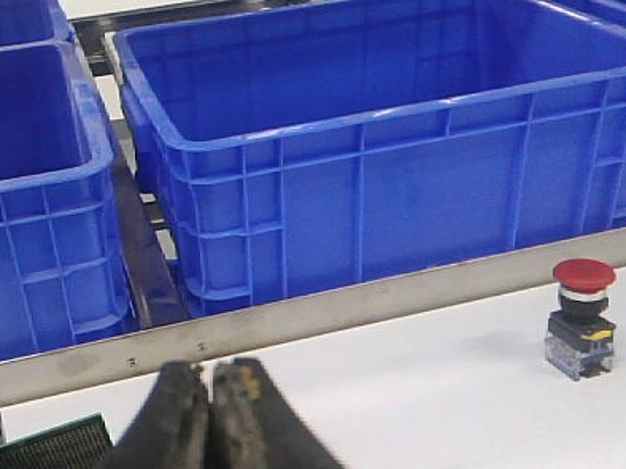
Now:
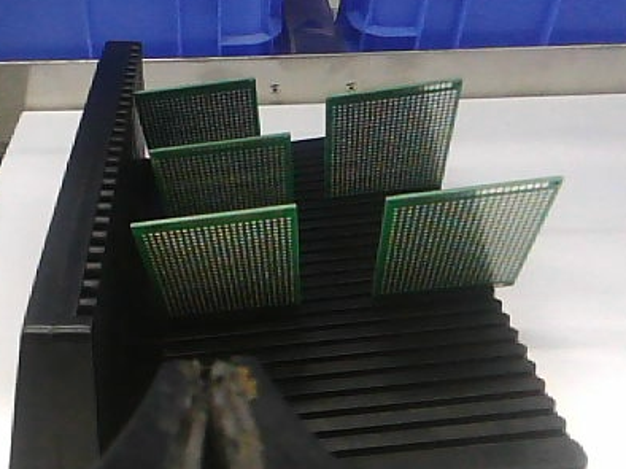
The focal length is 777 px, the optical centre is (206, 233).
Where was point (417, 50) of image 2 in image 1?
[252, 306]
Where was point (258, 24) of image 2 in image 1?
[106, 309]
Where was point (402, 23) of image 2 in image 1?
[235, 283]
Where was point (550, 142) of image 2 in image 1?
[382, 375]
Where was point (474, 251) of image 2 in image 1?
out of view
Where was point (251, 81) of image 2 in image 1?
[98, 416]
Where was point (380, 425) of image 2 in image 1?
out of view
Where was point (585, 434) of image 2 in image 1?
out of view
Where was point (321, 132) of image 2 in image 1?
hidden
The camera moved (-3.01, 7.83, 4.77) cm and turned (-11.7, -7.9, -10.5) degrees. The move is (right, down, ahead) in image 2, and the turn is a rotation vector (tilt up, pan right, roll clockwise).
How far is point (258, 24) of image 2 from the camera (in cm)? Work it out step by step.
Match in image 1: (106, 309)
Lens distortion: small
With the camera's turn undone = (106, 309) rotated by (11.7, 7.9, 10.5) degrees = (216, 141)
Parallax in y = 141 - 24 = 117 px
Pixels from centre = 141 - 233 = -92 px
Depth = (focal length * move down - pixels from centre * move ahead) / parallax = (777 * 7.83 - (-92) * 4.77) / 117 = (6083.91 - (-438.84)) / 117 = 6522.75 / 117 = 55.8 cm
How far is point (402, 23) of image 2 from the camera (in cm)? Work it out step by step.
Match in image 1: (235, 283)
Lens distortion: small
With the camera's turn undone = (235, 283) rotated by (11.7, 7.9, 10.5) degrees = (349, 138)
Parallax in y = 138 - 23 = 115 px
Pixels from centre = 138 - 233 = -95 px
Depth = (focal length * move down - pixels from centre * move ahead) / parallax = (777 * 7.83 - (-95) * 4.77) / 115 = (6083.91 - (-453.15)) / 115 = 6537.06 / 115 = 56.8 cm
